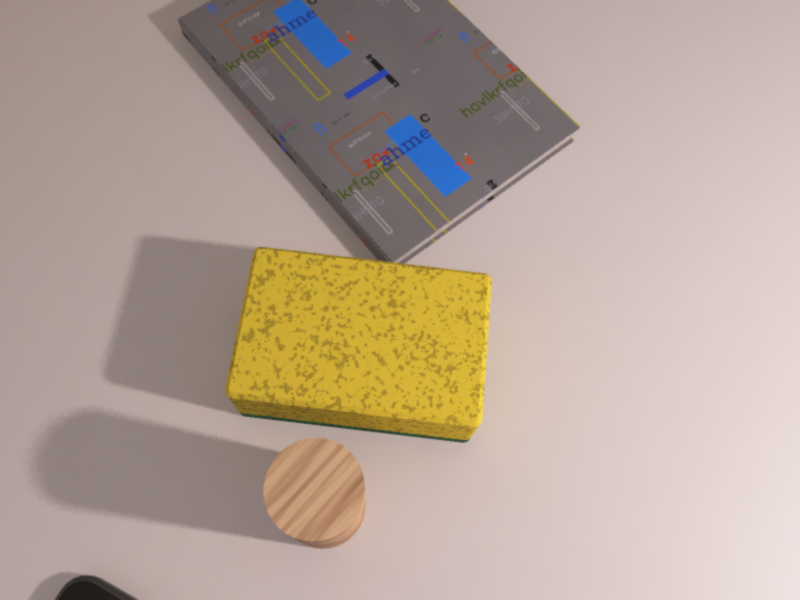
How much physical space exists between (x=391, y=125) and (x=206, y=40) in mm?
115

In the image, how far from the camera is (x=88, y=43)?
0.403 metres

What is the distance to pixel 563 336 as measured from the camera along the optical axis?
1.147 ft

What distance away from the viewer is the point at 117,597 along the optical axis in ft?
0.956

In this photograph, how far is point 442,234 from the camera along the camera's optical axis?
0.366 meters

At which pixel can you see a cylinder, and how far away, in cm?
(316, 492), 25.7 cm

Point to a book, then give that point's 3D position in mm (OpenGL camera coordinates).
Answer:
(384, 107), at (-8, 103, -379)

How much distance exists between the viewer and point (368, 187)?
36.1cm

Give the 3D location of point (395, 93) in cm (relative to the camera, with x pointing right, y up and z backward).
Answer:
(-0.2, 11.1, -38.3)

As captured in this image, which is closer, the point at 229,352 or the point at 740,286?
the point at 229,352

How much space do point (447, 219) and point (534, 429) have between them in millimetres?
111

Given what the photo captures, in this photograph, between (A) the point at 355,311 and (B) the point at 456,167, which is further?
(B) the point at 456,167

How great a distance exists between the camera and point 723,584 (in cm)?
31.0

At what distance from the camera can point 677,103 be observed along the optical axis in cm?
40.4

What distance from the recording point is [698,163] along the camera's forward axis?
15.35 inches

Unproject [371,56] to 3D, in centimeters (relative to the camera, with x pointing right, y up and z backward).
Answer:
(-1.6, 13.4, -39.1)

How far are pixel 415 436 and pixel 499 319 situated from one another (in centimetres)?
7.2

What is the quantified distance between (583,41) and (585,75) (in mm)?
25

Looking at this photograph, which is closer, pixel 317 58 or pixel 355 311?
pixel 355 311
